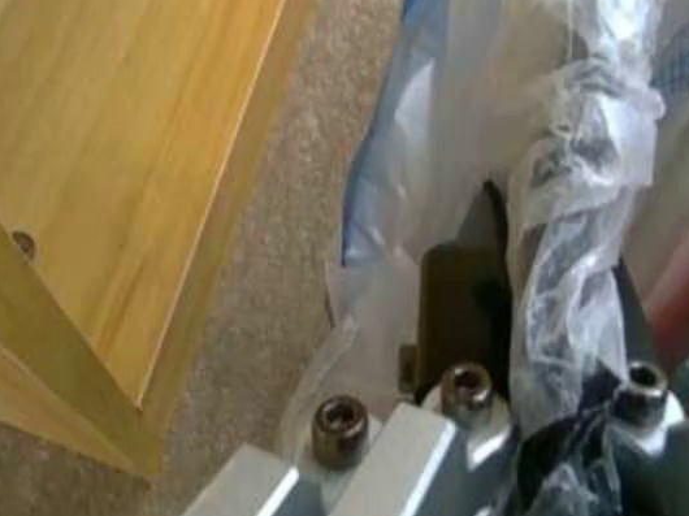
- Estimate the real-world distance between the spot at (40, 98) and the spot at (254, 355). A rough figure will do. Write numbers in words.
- One hundred fifty-nine millimetres.
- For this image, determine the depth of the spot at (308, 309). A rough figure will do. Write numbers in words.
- Four hundred twenty-nine millimetres.
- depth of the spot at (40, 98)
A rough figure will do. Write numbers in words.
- Three hundred forty-eight millimetres.
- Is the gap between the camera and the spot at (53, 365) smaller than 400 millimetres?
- Yes.
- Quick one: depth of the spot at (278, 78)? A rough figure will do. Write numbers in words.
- Four hundred twenty-eight millimetres.
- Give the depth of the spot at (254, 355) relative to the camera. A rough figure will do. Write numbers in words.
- Four hundred fifteen millimetres.
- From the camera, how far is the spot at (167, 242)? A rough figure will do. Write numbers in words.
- Three hundred thirty-one millimetres.
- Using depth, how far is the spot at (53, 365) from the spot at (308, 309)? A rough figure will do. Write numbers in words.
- Two hundred thirty-four millimetres.
